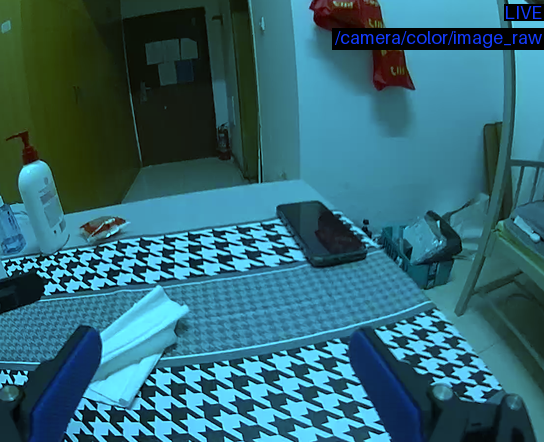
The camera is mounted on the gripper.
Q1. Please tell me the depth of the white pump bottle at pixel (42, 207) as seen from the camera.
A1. 35.2 centimeters

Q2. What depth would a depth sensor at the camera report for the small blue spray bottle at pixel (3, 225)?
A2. 36.3 centimeters

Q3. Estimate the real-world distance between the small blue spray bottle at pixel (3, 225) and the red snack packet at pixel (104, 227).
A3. 20.7 centimeters

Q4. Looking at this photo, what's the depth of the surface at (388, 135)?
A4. 143.7 centimeters

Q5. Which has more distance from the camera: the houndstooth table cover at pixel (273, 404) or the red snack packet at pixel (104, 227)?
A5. The red snack packet

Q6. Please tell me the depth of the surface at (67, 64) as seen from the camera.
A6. 142.5 centimeters

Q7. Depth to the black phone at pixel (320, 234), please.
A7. 39.2 centimeters

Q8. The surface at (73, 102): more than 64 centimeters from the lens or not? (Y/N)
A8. Y

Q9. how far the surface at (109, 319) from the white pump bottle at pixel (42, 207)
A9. 23.2 centimeters

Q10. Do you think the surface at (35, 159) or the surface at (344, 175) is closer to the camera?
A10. The surface at (35, 159)

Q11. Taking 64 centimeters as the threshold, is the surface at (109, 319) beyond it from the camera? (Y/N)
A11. N

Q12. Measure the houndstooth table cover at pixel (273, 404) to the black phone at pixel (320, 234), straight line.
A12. 23.9 centimeters

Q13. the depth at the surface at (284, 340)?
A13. 24.9 centimeters

